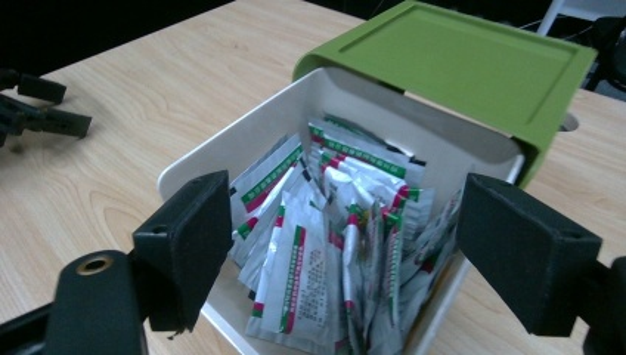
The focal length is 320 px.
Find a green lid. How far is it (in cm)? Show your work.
Pixel: (502, 74)
Edge pixels: (359, 25), (561, 119)
Size in the image = √((561 - 359)² + (119 - 25)²) = 223 px
Actual size ≈ 13.8 cm
Depth = focal length · actual size / size in the image = 320 · 13.8 / 223 = 19.8 cm
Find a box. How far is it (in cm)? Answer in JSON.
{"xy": [353, 76], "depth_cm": 20.0}
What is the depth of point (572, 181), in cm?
29.8
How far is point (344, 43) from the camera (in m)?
0.207
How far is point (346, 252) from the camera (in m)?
0.172
